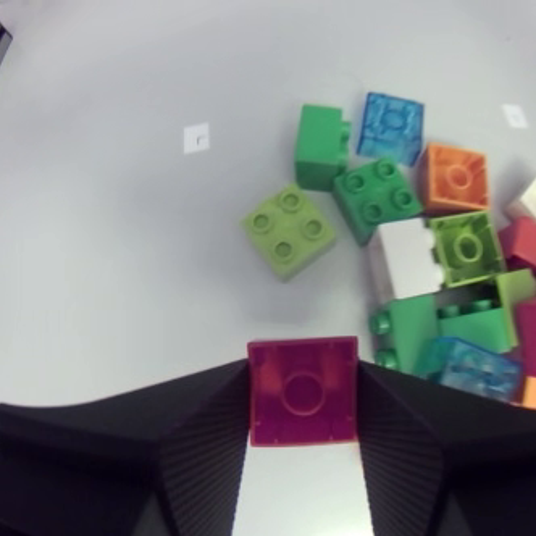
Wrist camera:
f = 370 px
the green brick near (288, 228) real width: 3.2 centimeters
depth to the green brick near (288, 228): 16.1 centimeters
